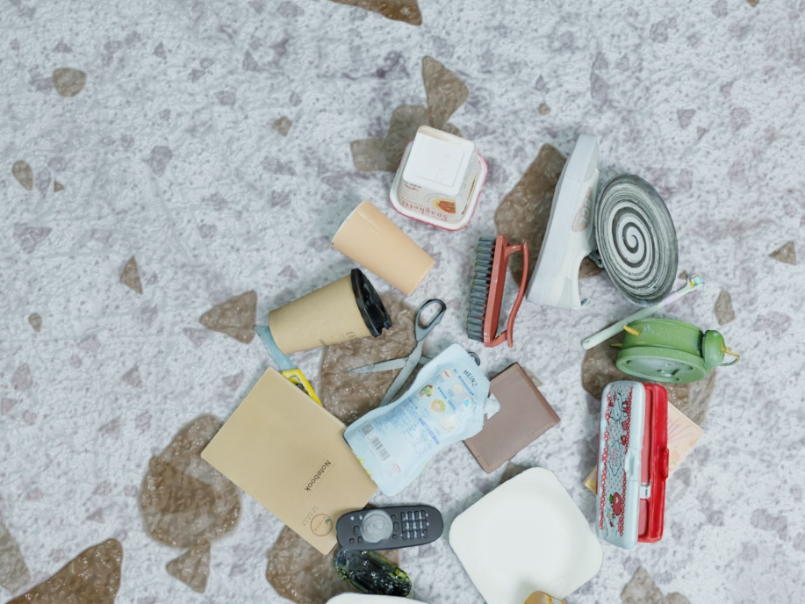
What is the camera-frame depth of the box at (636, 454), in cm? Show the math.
Opposite edges: (636, 381), (630, 548)
True span parallel to the image plane ≈ 20.8 cm
Span in pixels = √((636 - 630)² + (548 - 381)²) = 167 px
Focal length ≈ 810 px
Depth = focal length · true span / span in pixels = 810 · 20.8 / 167 = 100.9 cm
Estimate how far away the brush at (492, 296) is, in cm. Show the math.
Opposite edges: (504, 237), (487, 347)
True span parallel to the image plane ≈ 14.7 cm
Span in pixels = √((504 - 487)² + (347 - 237)²) = 111 px
Depth = focal length · true span / span in pixels = 810 · 14.7 / 111 = 107.3 cm
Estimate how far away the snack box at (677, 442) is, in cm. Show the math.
Opposite edges: (597, 493), (685, 414)
True span parallel to the image plane ≈ 15.7 cm
Span in pixels = √((685 - 597)² + (493 - 414)²) = 118 px
Depth = focal length · true span / span in pixels = 810 · 15.7 / 118 = 107.8 cm
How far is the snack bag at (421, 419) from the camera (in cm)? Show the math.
Opposite edges: (362, 466), (484, 373)
True span parallel to the image plane ≈ 19.4 cm
Span in pixels = √((484 - 362)² + (466 - 373)²) = 153 px
Depth = focal length · true span / span in pixels = 810 · 19.4 / 153 = 102.7 cm
